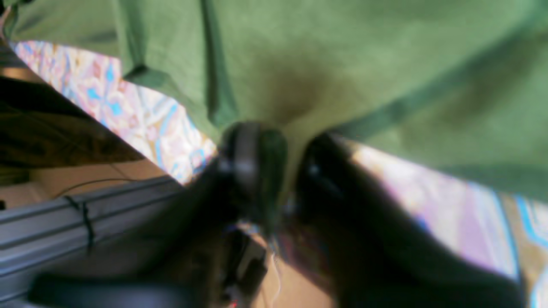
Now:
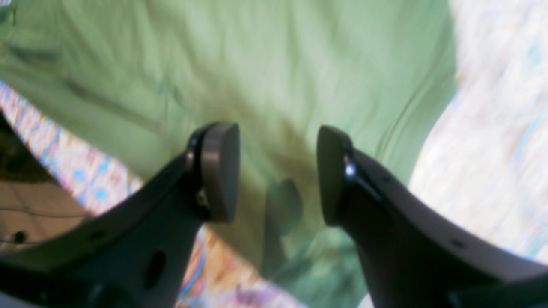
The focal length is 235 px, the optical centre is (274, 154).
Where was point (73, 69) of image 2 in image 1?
out of view
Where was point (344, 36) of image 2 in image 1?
out of view
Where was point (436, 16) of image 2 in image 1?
out of view
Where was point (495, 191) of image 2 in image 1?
out of view
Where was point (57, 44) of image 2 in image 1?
out of view
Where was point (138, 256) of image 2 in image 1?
on the gripper
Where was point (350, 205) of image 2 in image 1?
on the gripper
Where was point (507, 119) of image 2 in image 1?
out of view
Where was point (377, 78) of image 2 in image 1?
out of view
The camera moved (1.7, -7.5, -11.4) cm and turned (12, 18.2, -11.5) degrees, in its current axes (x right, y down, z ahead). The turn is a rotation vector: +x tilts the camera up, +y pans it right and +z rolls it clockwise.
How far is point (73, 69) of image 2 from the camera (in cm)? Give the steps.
Match in image 1: out of view, so can't triangulate
Depth by eye: about 28.2 cm
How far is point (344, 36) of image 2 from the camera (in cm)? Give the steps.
Match in image 1: out of view, so can't triangulate
Depth by eye: about 21.5 cm
